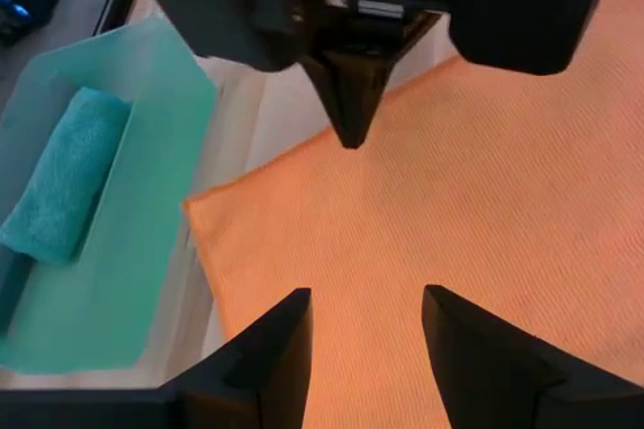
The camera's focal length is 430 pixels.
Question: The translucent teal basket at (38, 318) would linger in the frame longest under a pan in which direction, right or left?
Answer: left

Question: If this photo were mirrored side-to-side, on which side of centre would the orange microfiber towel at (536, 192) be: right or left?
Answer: left

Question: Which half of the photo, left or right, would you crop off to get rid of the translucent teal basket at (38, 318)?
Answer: left

